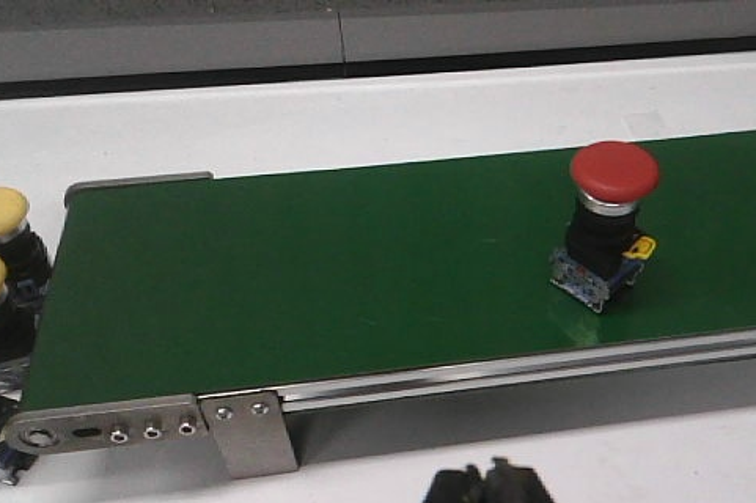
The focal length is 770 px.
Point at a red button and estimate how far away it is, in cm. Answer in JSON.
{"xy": [613, 172], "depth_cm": 33.8}
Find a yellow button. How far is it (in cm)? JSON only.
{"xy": [2, 205], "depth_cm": 41.5}
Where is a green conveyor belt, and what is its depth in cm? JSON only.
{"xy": [228, 283], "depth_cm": 38.5}
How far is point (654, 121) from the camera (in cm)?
59.5
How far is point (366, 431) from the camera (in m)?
0.414
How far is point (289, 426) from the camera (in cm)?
41.5
